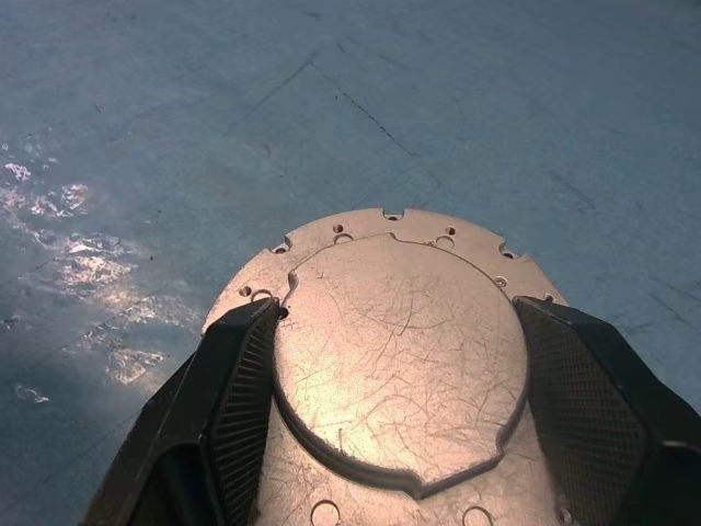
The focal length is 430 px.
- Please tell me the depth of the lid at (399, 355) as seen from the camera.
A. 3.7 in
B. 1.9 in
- A.
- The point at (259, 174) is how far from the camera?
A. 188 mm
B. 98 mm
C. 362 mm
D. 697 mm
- A.
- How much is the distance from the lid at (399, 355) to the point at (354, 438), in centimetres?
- 2.0 cm
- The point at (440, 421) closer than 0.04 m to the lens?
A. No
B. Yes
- A.
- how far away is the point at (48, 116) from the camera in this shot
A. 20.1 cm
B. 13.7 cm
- A.
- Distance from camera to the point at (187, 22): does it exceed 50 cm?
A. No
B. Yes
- A.
